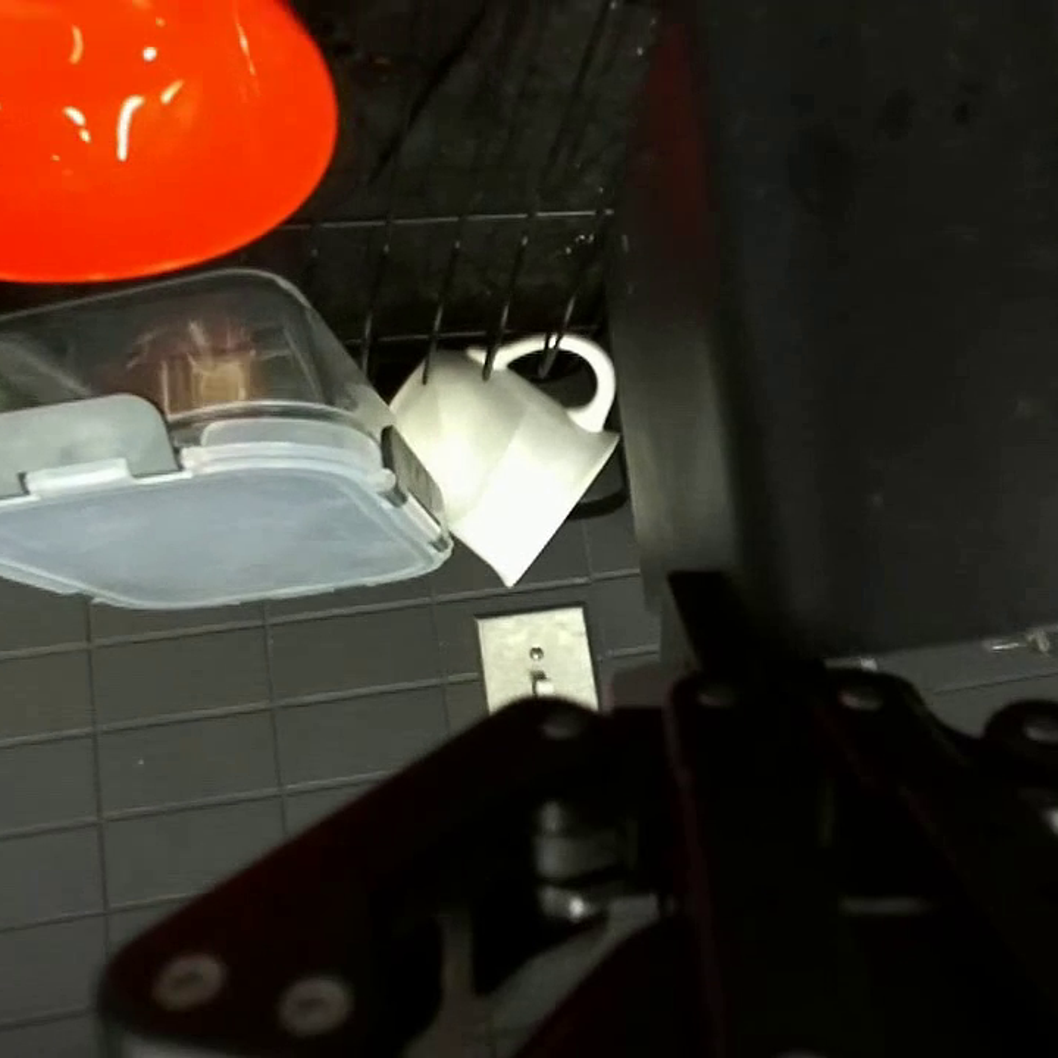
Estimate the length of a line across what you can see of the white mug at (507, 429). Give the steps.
Physical span ≈ 9.5 cm
Edge pixels: (424, 363), (585, 491)
Apparent span = √((585 - 424)² + (491 - 363)²) = 206 px
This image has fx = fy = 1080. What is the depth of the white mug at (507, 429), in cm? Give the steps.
Distance from the camera = focal length · physical span / apparent span = 1080 · 9.5 / 206 = 49.8 cm
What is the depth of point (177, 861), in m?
0.584
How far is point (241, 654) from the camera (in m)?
0.614
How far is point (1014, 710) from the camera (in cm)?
12.3
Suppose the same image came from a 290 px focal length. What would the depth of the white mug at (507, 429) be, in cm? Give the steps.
Distance from the camera = focal length · physical span / apparent span = 290 · 9.5 / 206 = 13.4 cm
